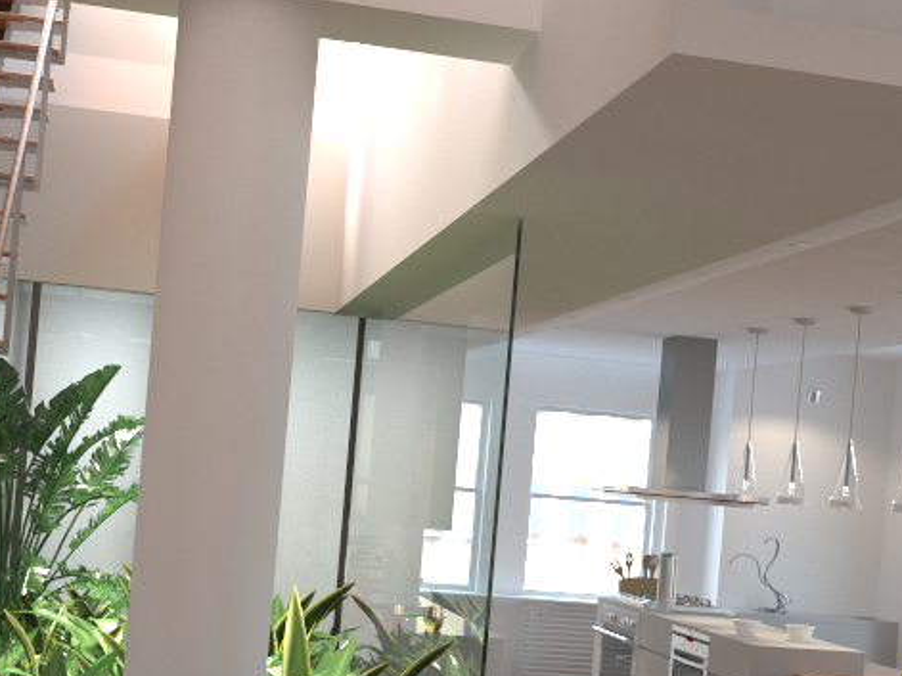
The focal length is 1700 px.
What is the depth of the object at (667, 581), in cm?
1022.1
